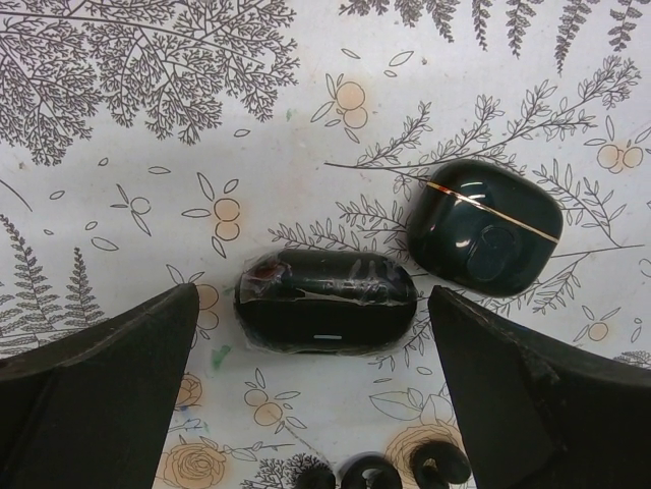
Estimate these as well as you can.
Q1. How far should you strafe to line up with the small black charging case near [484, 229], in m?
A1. 0.058 m right

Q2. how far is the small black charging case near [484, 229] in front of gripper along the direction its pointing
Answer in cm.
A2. 1.0 cm

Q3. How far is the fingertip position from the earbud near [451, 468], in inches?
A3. 4.2 in

